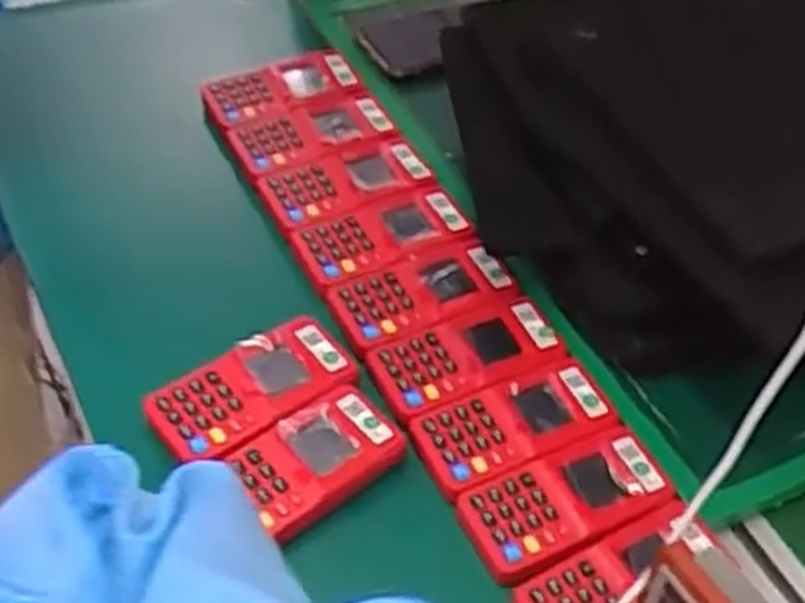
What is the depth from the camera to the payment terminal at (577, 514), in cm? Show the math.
Edges: (473, 546), (652, 457)
Real size across the line of sight ≈ 11.9 cm
Apparent size = sqrt((652 - 473)^2 + (546 - 457)^2) = 200 px
Focal length ≈ 1050 px
Depth = focal length * real size / apparent size = 1050 * 11.9 / 200 = 62.5 cm
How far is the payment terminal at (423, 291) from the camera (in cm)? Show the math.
Edges: (338, 325), (501, 262)
Real size across the line of sight ≈ 11.9 cm
Apparent size = sqrt((501 - 338)^2 + (325 - 262)^2) = 175 px
Depth = focal length * real size / apparent size = 1050 * 11.9 / 175 = 71.4 cm
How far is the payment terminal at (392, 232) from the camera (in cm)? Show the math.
Edges: (299, 264), (456, 204)
Real size across the line of sight ≈ 11.8 cm
Apparent size = sqrt((456 - 299)^2 + (264 - 204)^2) = 168 px
Depth = focal length * real size / apparent size = 1050 * 11.8 / 168 = 73.8 cm
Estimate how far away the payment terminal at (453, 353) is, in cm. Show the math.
Edges: (379, 391), (546, 319)
Real size across the line of sight ≈ 11.6 cm
Apparent size = sqrt((546 - 379)^2 + (391 - 319)^2) = 182 px
Depth = focal length * real size / apparent size = 1050 * 11.6 / 182 = 66.9 cm
